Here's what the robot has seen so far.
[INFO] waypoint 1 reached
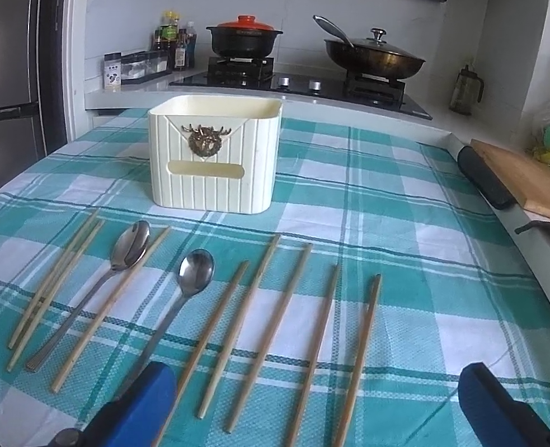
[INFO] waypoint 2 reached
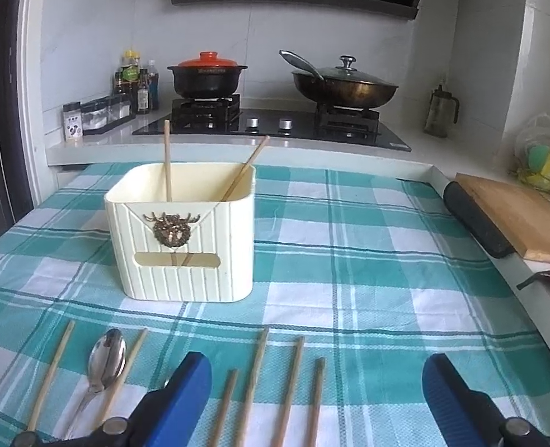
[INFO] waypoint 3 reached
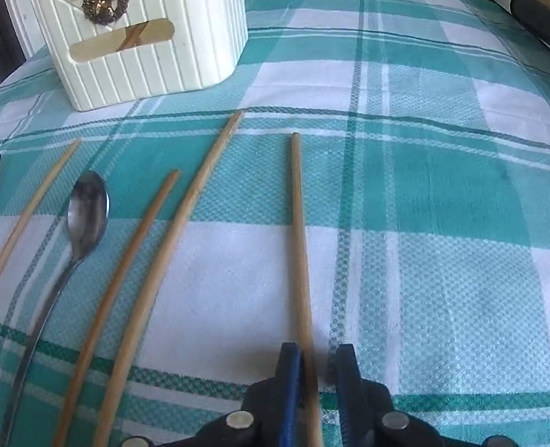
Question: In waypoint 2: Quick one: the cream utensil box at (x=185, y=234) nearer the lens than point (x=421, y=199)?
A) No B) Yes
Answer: B

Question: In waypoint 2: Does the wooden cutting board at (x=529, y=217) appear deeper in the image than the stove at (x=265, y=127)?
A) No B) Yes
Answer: A

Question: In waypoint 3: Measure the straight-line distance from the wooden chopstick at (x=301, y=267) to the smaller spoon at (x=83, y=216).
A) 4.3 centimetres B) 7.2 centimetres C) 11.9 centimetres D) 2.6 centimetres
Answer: C

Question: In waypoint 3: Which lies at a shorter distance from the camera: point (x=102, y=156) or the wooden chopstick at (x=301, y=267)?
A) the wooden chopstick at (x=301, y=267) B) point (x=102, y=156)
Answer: A

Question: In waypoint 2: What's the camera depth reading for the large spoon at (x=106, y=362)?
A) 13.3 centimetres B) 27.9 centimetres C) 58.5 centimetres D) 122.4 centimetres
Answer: B

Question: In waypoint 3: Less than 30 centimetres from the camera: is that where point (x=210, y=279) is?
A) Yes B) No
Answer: A

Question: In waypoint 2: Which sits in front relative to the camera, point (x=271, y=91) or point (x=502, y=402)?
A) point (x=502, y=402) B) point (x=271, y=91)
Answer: A

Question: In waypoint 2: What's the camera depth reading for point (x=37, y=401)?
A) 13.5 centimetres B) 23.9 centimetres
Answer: B

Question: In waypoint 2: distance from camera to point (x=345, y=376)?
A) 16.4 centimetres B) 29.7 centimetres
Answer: B

